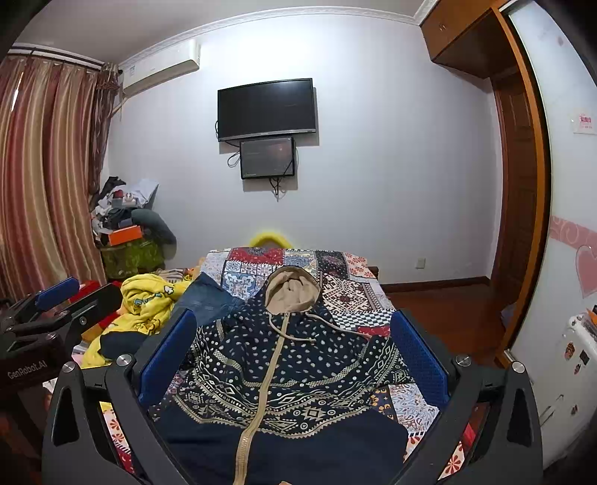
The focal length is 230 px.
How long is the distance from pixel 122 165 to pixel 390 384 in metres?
2.319

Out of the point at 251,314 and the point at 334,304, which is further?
the point at 334,304

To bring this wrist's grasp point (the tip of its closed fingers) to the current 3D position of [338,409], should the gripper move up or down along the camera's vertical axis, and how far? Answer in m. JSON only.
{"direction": "down", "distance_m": 0.191}

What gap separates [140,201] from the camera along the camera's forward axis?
1471mm

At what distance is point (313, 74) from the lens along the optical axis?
1290 mm

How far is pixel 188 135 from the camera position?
147.6cm

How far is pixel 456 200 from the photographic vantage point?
147.4cm

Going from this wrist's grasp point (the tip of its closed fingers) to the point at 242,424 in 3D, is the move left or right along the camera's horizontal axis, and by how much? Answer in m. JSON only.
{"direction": "left", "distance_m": 0.067}

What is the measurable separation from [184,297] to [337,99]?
1.510 meters

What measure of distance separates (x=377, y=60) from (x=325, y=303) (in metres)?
1.722

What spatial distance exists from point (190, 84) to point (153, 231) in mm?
1200

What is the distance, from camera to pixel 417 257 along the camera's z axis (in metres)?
1.640

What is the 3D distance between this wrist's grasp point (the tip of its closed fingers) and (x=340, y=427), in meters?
0.220

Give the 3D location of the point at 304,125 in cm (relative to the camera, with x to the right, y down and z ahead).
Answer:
(7.6, -79.0, 136.2)

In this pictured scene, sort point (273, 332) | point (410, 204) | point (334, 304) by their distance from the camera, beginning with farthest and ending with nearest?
point (410, 204)
point (334, 304)
point (273, 332)

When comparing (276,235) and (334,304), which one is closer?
(334,304)

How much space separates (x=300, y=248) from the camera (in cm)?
168.2

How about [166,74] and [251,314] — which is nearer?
[251,314]

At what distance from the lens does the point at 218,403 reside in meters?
0.279

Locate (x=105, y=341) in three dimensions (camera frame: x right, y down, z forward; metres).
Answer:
(-0.535, 0.275, 0.450)

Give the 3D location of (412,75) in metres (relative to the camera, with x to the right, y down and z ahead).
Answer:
(0.917, -1.300, 1.210)

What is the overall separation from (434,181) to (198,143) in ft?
5.875

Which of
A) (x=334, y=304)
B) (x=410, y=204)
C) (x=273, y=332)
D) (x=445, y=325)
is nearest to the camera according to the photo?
(x=273, y=332)

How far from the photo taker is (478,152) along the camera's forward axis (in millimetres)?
1328

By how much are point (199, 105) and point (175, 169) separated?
0.536 m

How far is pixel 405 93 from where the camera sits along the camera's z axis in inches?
50.05

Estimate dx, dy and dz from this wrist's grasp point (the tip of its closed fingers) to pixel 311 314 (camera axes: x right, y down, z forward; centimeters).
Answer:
(4.9, 14.4, 45.5)
